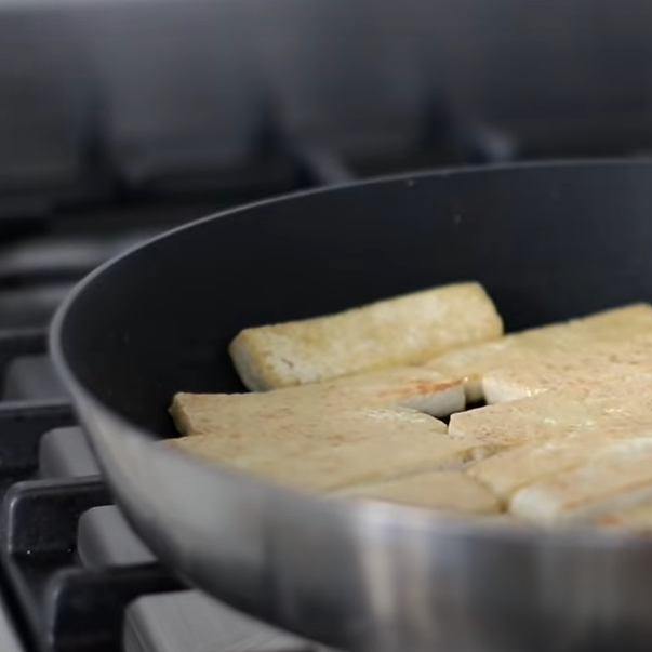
How long is the tofu slice near <333, 447> please, in centimeters?
Answer: 7.6
distance the pan rim near <585, 536> and the tofu slice near <333, 447>
Answer in centimeters.
Answer: 14.2
How far off is the pan rim from whoever took this picture, in centimeters?
Answer: 51.4
Please tell me the depth of the tofu slice near <333, 447> as seen from the camera. Answer in centimeters.
Answer: 63.9
